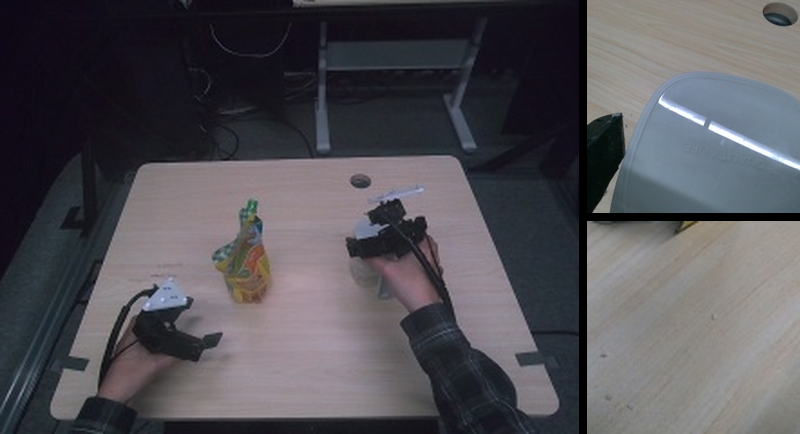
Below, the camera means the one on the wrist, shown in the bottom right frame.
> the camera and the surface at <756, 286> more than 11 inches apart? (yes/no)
No
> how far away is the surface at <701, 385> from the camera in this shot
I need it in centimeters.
Around 12.7 centimeters
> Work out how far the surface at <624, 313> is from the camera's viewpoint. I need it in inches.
Around 5.3 inches
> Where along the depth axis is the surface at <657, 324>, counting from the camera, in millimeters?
Around 135 millimeters
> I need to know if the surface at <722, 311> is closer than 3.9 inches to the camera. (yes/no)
No
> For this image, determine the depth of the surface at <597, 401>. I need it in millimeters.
Around 120 millimeters
